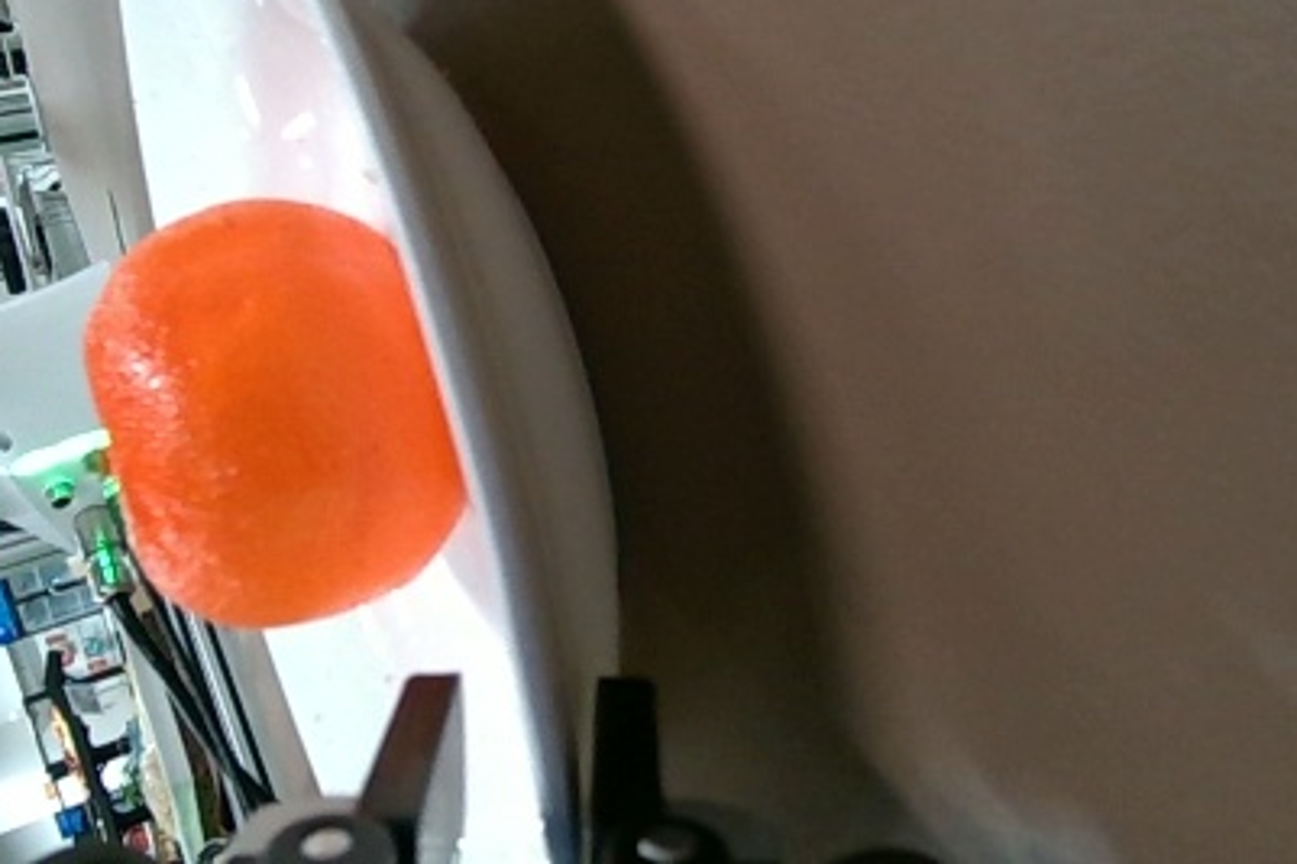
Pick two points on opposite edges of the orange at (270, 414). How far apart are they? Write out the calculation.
Physical size ≈ 6.2 cm
Edge pixels: (211, 208), (327, 612)
Size in the image = √((327 − 211)² + (612 − 208)²) = 420 px
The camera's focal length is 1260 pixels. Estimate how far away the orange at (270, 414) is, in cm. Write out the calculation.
Depth = focal length × physical size / size in the image = 1260 × 6.2 / 420 = 18.6 cm
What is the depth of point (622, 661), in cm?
18.6
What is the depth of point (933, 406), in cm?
11.0
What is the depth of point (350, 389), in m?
0.174
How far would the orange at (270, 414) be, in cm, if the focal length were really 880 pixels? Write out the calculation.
Depth = focal length × physical size / size in the image = 880 × 6.2 / 420 = 13.0 cm
